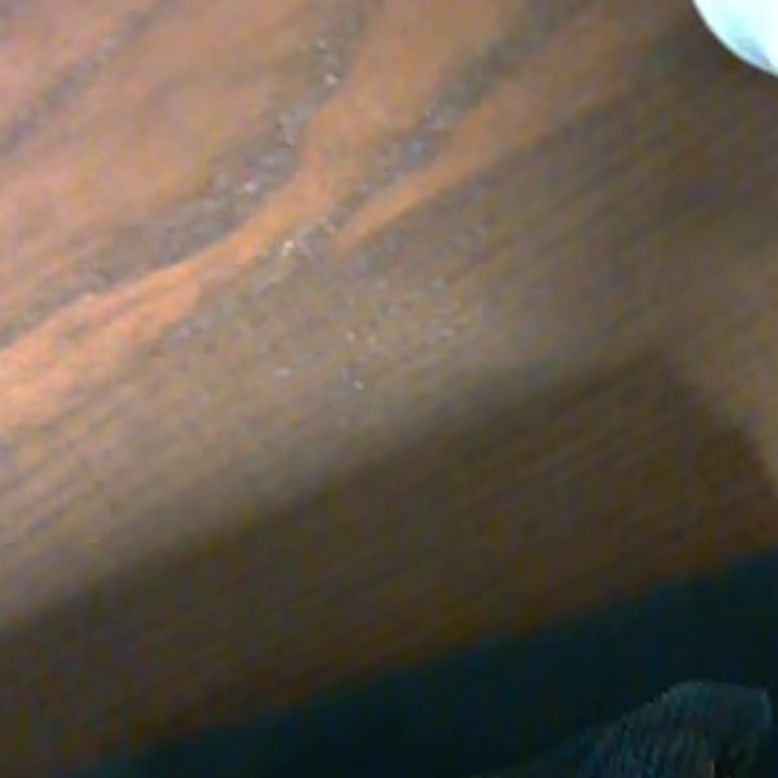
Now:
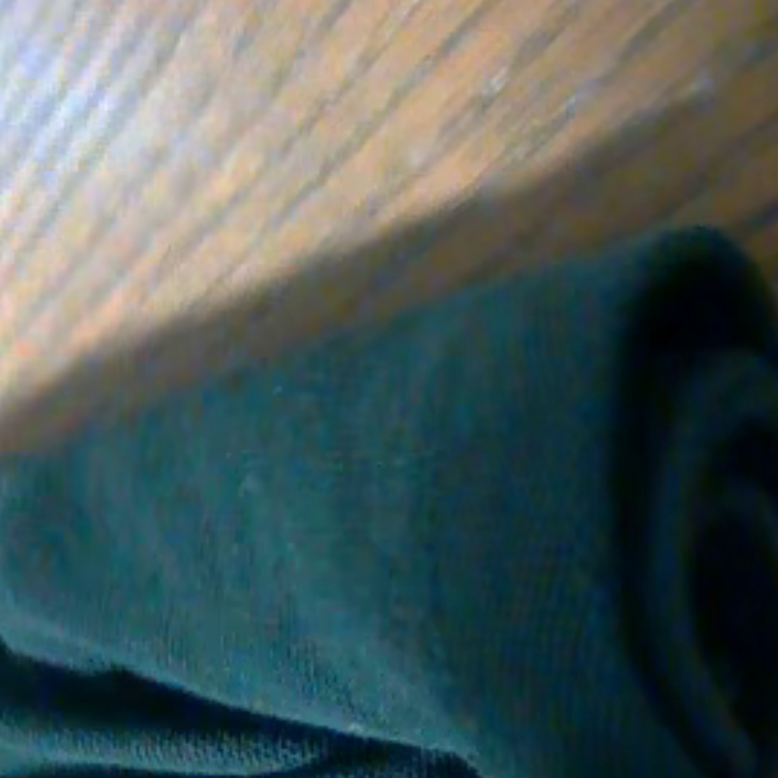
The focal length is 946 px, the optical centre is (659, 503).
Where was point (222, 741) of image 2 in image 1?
out of view
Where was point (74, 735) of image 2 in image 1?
out of view
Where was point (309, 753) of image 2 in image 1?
out of view
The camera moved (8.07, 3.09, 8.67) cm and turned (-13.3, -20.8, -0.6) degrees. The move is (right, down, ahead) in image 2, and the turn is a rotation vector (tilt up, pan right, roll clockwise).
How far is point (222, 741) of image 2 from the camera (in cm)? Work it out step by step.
Same point in image 1: out of view, so can't triangulate
Depth by eye ~ 11.7 cm
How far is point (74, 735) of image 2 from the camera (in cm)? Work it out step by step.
Same point in image 1: out of view, so can't triangulate
Depth by eye ~ 12.7 cm
